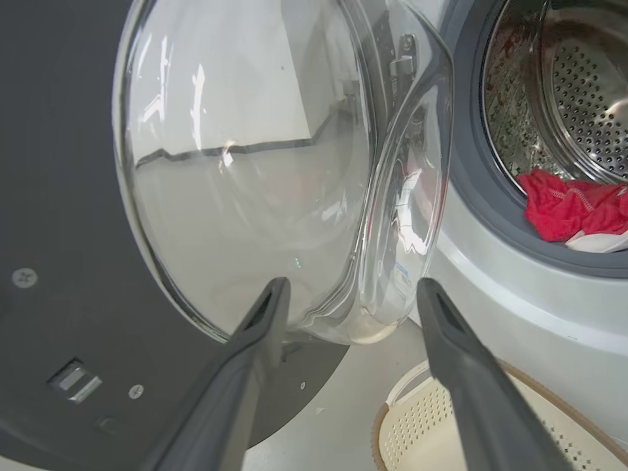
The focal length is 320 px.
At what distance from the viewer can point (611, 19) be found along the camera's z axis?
19.18 inches

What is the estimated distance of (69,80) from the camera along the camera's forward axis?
131 millimetres

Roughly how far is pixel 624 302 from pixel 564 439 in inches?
8.59

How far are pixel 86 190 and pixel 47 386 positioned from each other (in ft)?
0.279

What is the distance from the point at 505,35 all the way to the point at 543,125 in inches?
8.13

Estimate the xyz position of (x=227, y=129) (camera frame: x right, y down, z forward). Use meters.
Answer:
(-0.047, -0.057, 0.182)

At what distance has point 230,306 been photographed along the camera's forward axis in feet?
0.671

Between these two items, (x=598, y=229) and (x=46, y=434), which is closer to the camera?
(x=46, y=434)

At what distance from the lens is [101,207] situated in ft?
0.480

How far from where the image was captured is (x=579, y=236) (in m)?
0.338

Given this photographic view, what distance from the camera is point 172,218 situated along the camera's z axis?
17.2cm

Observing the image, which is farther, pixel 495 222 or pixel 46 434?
pixel 495 222

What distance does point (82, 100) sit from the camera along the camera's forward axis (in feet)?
0.445

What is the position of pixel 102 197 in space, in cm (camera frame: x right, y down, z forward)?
(-9.1, -1.6, 14.6)

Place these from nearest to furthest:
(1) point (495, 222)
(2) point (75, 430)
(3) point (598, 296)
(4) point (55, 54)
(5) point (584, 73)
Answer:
1. (4) point (55, 54)
2. (2) point (75, 430)
3. (3) point (598, 296)
4. (1) point (495, 222)
5. (5) point (584, 73)

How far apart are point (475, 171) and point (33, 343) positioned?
46.7cm

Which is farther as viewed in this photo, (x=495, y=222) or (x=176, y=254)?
(x=495, y=222)

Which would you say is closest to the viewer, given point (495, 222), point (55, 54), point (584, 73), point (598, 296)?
point (55, 54)

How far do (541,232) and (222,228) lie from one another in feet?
1.227

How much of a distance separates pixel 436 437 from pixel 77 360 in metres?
0.547

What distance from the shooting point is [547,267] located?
35.6 centimetres

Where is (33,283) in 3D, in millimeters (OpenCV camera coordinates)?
(-110, 19, 130)

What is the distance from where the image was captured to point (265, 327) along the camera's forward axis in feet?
0.287
